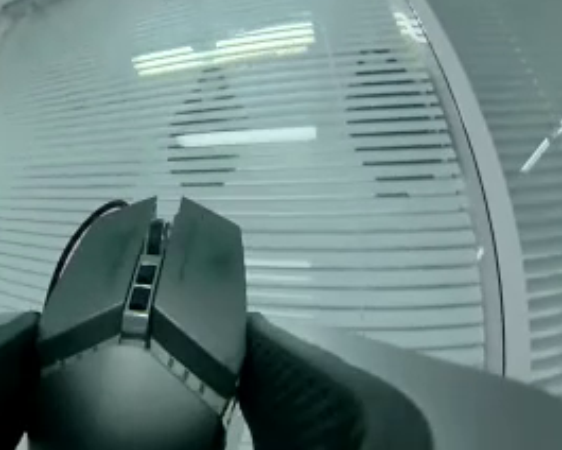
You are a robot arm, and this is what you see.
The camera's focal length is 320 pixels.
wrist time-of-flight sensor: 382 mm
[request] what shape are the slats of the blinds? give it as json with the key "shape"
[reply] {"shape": "long thin strips"}
[request] How much deeper does the spot at pixel (336, 226) sit in the image than the dark grey computer mouse at pixel (136, 395), in cm? Digits only.
[reply] 40.1
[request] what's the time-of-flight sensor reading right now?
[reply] the time-of-flight sensor reads 382 mm.
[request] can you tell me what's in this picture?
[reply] a dark computer mouse is held between two black gripper fingers, in front of a glass panel with horizontal blinds and bright light reflections.
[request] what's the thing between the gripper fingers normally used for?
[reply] controlling a computer cursor
